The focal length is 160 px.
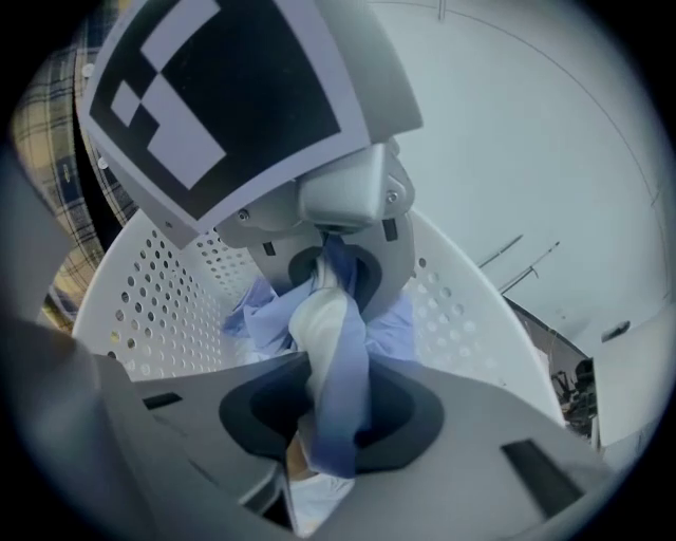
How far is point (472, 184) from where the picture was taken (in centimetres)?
87.5

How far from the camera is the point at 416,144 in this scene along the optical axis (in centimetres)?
89.6

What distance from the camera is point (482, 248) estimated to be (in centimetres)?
112.5

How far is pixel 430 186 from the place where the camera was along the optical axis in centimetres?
105.4

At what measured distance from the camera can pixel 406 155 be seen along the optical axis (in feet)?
3.24

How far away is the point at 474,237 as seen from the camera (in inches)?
43.55

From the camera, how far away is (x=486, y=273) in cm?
122.0

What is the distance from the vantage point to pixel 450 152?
2.697 feet

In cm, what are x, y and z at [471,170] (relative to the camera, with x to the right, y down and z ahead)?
(94.8, -69.1, 82.0)

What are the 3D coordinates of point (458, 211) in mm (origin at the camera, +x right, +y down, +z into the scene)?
(975, -454, 1058)

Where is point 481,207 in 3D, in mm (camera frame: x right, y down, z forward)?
(1110, -470, 939)

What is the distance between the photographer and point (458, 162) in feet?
2.73
